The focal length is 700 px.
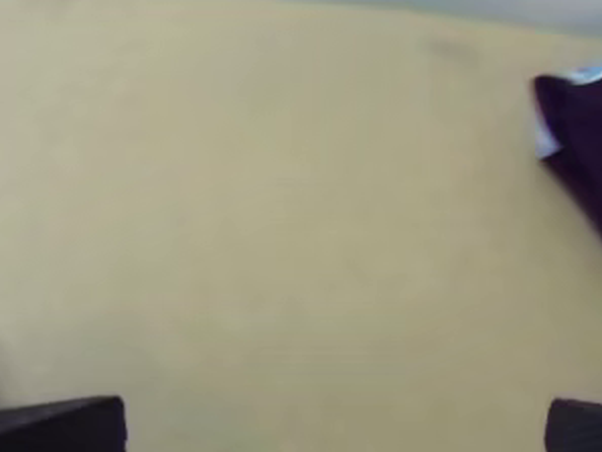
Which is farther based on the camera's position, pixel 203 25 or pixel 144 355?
pixel 203 25

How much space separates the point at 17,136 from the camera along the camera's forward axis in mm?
407

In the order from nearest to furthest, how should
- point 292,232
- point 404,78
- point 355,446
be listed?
point 355,446, point 292,232, point 404,78

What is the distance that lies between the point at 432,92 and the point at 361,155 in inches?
2.90

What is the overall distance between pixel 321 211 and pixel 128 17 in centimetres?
22.5

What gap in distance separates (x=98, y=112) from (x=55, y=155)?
4.1 centimetres

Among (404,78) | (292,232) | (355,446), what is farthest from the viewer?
(404,78)

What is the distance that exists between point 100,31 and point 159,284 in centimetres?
22.1

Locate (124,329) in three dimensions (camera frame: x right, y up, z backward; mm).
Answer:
(-86, -50, -330)

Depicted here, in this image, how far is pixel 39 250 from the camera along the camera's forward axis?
1.172 ft

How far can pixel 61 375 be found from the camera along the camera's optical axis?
1.029ft

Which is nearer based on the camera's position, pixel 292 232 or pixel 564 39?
pixel 292 232

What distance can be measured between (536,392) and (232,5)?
0.338m

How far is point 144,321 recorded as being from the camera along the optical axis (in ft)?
1.091

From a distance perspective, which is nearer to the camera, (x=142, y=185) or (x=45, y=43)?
(x=142, y=185)

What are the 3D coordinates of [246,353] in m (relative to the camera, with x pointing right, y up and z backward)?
(-0.026, -0.060, -0.323)

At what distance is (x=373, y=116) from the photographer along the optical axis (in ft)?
1.370

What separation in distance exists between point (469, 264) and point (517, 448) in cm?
10.2

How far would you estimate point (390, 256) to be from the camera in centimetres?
35.7

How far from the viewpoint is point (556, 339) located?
0.327 meters

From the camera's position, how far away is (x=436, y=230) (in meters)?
0.368

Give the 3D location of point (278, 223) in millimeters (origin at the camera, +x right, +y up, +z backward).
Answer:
(-12, 1, -369)

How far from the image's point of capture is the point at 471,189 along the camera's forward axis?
0.385 metres
